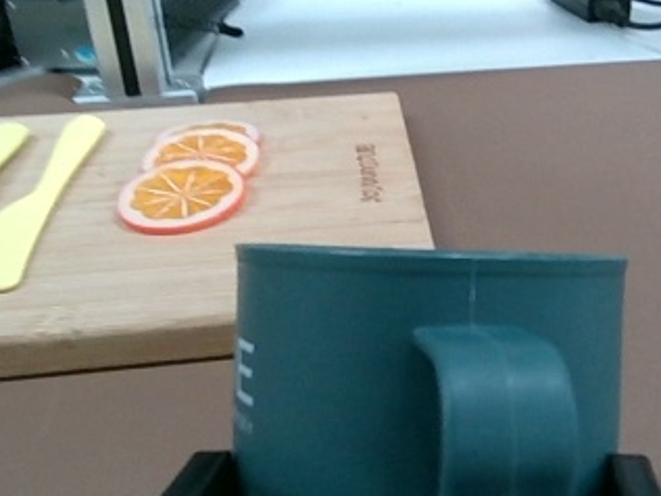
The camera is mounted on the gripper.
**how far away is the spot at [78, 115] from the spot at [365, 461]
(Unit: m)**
0.42 m

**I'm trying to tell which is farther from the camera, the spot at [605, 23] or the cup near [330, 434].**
That would be the spot at [605, 23].

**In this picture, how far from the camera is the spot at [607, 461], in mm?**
140 mm, roughly.

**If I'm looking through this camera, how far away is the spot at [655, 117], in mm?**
Depth: 482 mm.

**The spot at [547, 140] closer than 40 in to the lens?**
yes

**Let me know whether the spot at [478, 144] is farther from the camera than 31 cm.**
yes

